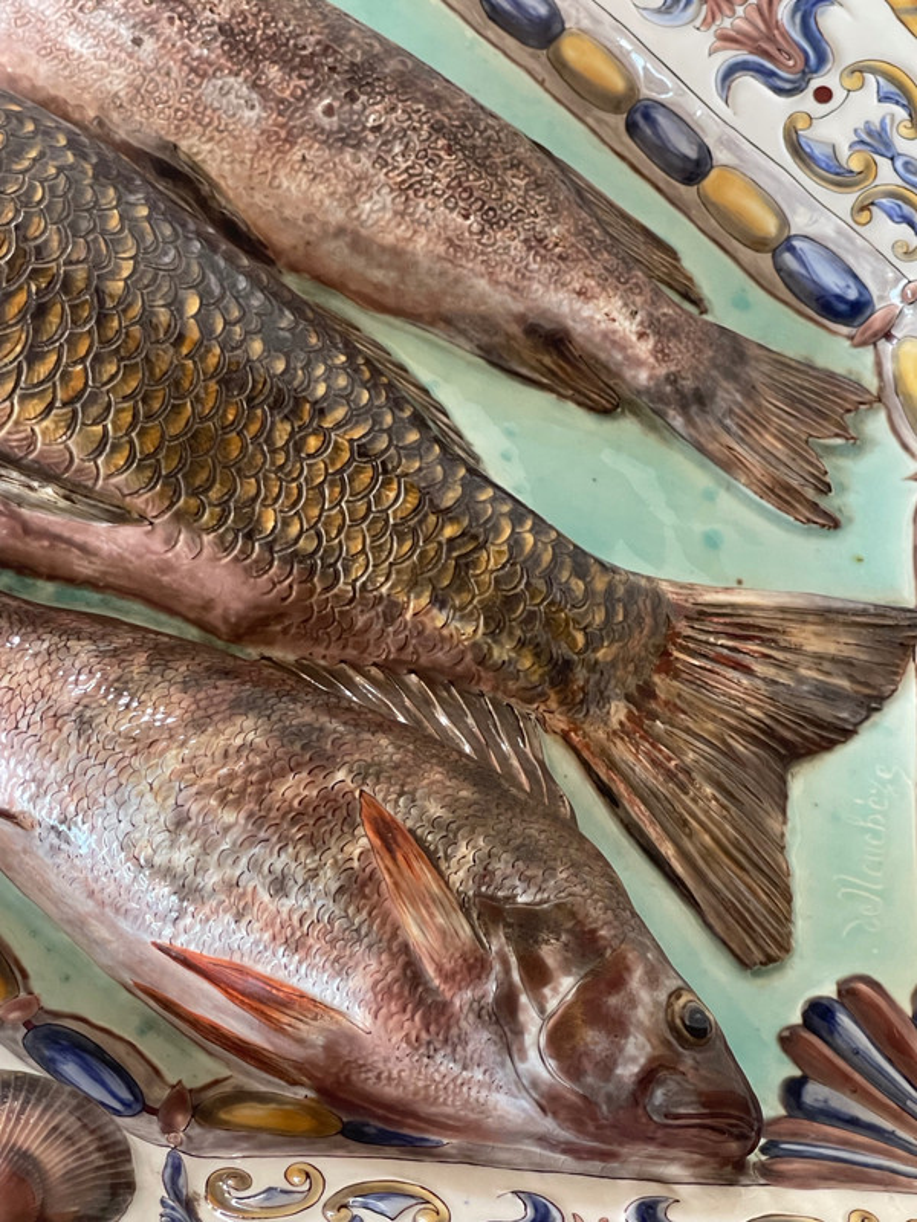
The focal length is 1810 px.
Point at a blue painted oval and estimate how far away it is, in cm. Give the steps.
Pixel: (84, 1068)
Edges: (29, 1030), (142, 1108)
Size in pixels = √((142 - 29)² + (1108 - 1030)²) = 137 px
True size ≈ 3.3 cm
Distance from the camera = focal length × true size / size in pixels = 1810 × 3.3 / 137 = 43.6 cm
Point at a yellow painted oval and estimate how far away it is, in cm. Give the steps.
Pixel: (266, 1114)
Edges: (194, 1109), (340, 1121)
Size in pixels = √((340 - 194)² + (1121 - 1109)²) = 146 px
True size ≈ 3.6 cm
Distance from the camera = focal length × true size / size in pixels = 1810 × 3.6 / 146 = 44.6 cm
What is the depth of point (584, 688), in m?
0.48
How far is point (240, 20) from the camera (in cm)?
49.0
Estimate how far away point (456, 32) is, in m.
0.53
